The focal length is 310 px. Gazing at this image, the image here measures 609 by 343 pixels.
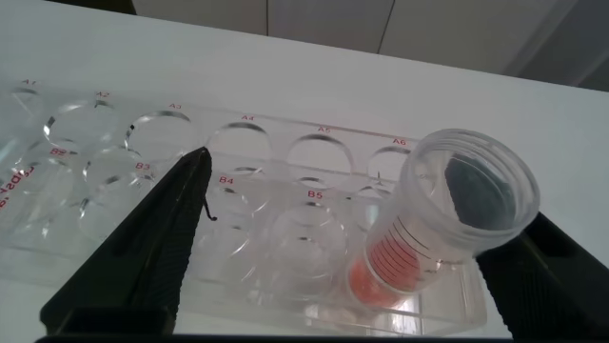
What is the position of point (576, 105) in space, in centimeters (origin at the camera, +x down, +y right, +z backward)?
(-6.0, 25.5, -28.0)

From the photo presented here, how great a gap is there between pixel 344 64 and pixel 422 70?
7.5 cm

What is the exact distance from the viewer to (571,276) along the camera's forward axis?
0.219 feet

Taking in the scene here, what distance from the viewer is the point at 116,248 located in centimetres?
7.5

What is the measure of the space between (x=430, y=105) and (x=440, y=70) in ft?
0.174

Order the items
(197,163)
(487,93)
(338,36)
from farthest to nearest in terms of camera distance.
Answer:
(338,36)
(487,93)
(197,163)

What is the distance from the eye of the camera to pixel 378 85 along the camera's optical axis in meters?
0.274

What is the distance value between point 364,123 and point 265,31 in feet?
3.062

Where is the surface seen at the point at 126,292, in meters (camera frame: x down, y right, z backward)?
(0.026, -0.037, -0.065)

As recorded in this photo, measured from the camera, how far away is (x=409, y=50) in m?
0.963

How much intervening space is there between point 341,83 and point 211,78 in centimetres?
11.2

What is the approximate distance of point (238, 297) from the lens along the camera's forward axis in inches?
6.45

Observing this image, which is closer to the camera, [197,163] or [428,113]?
[197,163]

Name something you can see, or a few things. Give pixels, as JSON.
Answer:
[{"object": "clear rack", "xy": [247, 181]}]

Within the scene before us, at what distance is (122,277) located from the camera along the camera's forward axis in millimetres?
68

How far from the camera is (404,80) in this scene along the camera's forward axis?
0.281 metres

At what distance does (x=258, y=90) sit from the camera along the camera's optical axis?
25.9 centimetres

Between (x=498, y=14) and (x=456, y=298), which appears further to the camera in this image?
(x=498, y=14)
